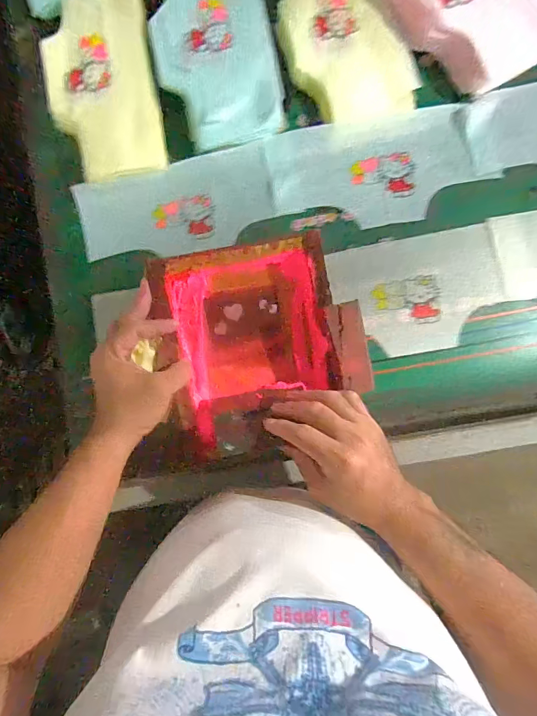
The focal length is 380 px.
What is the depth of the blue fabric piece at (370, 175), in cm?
52.5
